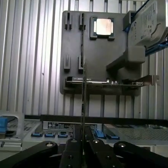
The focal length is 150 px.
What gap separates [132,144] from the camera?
107 mm

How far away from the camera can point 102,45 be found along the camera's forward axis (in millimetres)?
393

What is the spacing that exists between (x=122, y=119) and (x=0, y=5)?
17.08 inches

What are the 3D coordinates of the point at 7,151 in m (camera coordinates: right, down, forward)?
(-0.108, 0.096, 0.198)

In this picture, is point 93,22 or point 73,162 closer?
point 73,162

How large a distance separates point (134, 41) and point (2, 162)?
0.355 m

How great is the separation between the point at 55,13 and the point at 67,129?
304mm

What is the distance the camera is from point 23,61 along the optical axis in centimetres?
37.4

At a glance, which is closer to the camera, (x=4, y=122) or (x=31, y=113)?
(x=4, y=122)

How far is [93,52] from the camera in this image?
0.389 m

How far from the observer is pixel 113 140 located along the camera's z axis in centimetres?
23.3

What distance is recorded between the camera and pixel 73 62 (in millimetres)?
380

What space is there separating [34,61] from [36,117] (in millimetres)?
142

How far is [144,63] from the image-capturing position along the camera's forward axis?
0.419 metres

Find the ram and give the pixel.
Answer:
(82,89)

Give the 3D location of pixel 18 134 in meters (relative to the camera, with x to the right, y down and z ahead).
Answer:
(-0.101, 0.079, 0.220)

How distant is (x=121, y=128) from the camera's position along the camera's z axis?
1.079 feet

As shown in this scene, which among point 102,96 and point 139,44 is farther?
point 102,96
